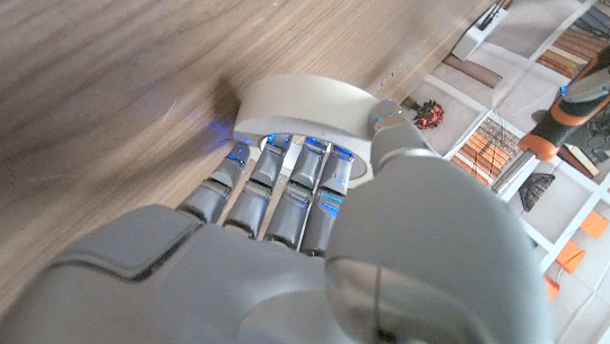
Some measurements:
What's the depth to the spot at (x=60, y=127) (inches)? 3.7
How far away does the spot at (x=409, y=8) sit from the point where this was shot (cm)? 29.7
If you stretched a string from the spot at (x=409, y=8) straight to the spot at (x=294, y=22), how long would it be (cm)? 20.0
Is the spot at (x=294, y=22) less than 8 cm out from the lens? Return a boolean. false
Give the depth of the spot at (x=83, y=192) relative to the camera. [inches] 4.7
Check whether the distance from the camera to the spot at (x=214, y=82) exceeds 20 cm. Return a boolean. false
